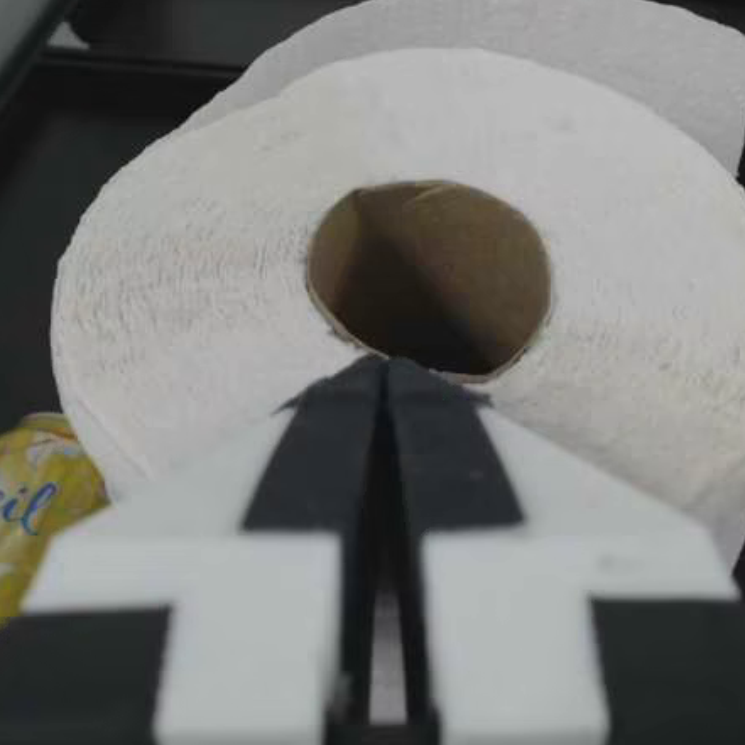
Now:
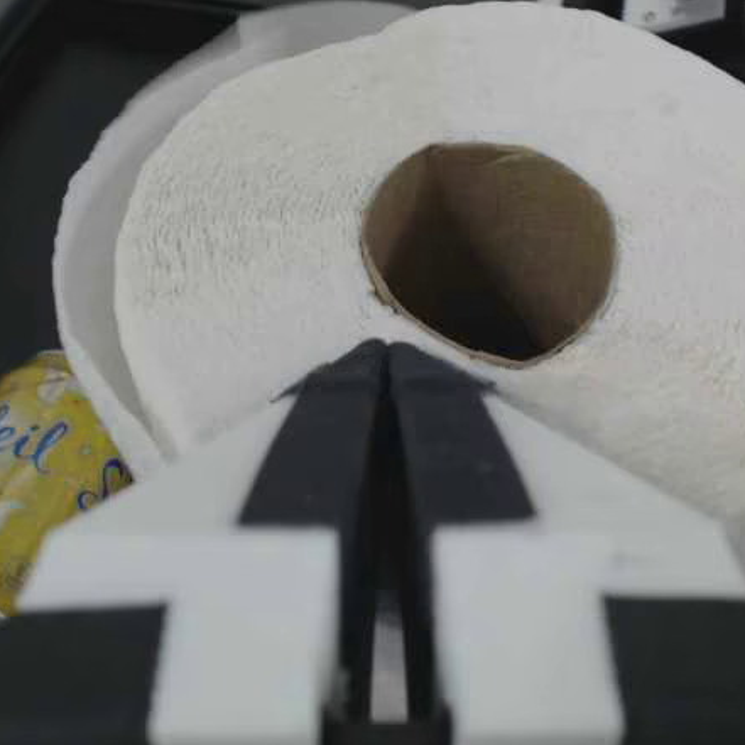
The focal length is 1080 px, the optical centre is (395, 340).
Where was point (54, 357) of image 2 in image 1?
[43, 419]
